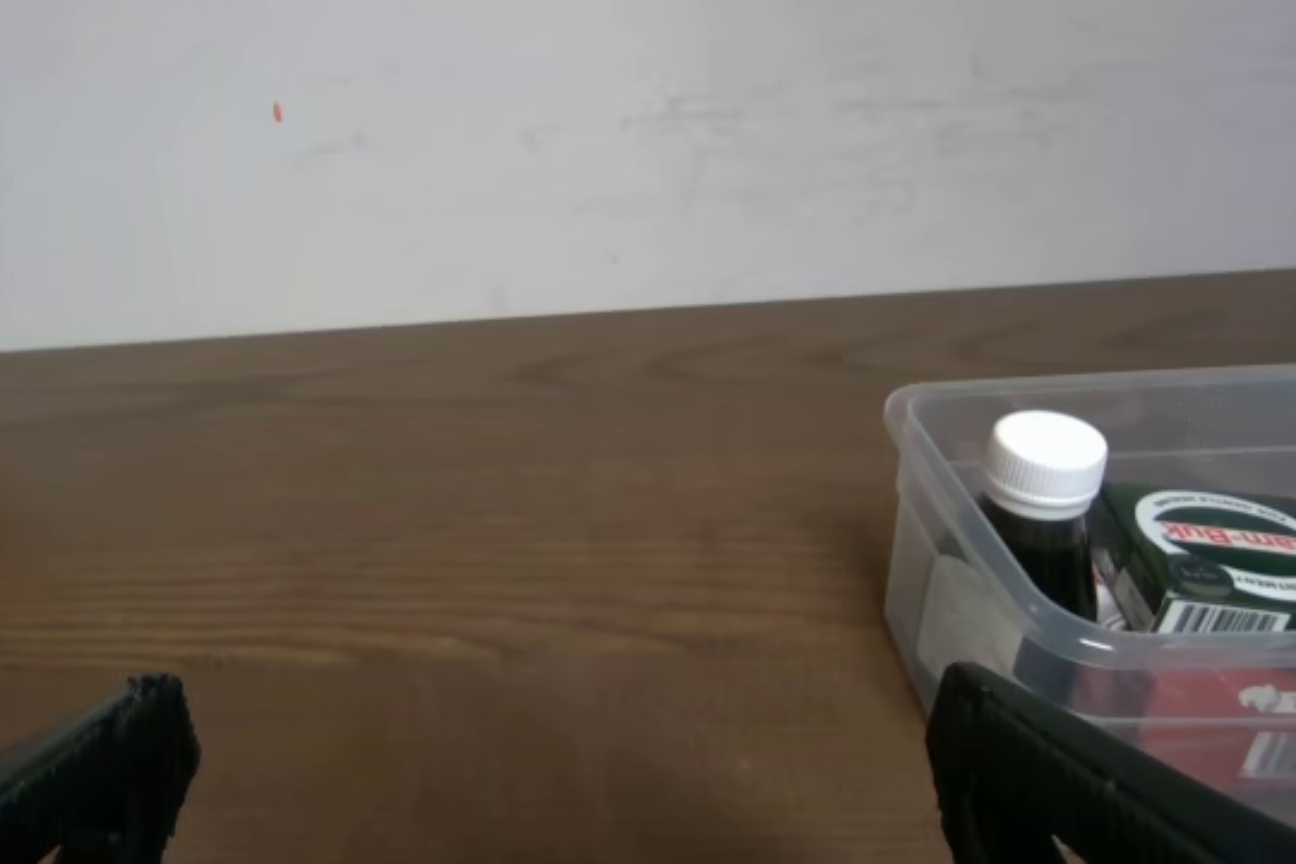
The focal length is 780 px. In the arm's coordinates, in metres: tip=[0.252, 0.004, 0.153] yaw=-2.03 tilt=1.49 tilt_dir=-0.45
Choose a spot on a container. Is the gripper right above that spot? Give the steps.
Container: at (1194, 694)
Where the gripper would land: below the image
Gap right in the image ≈ 0.161 m
Gap up in the image ≈ 0.069 m
Image right, in the arm's axes = (cos(yaw), sin(yaw)) = (cos(-2.03), sin(-2.03)) = (-0.443, -0.896)
Image up, in the arm's axes = (-sin(yaw), cos(yaw)) = (0.896, -0.443)
Move = gap right · image right + gap up · image up = 0.161 · (-0.443, -0.896) + 0.069 · (0.896, -0.443) = (-0.009, -0.175) m
New position = tip + move = (0.252, 0.004) + (-0.009, -0.175) = (0.243, -0.171) m
Distance to move = √((-0.009)² + (-0.175)²) = 0.175 m
Lined up (within 0.02 m)? 0.175 ≥ 0.02, so no
